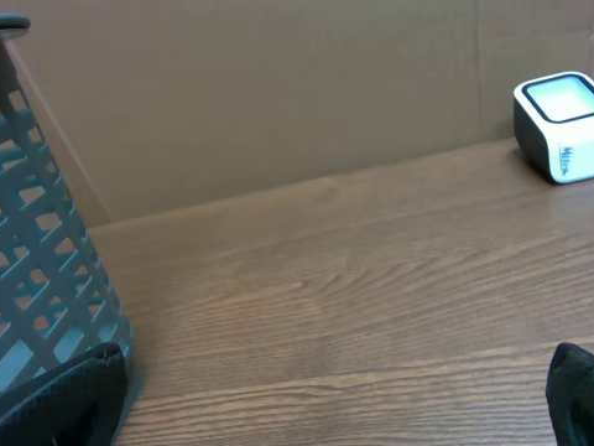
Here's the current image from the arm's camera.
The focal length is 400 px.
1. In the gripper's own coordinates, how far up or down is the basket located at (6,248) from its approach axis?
4.0 cm down
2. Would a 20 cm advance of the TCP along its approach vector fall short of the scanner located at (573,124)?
yes
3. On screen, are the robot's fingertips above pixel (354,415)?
yes
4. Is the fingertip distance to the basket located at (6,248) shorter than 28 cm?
yes
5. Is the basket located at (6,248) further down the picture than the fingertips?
no
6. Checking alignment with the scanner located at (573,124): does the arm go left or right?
right
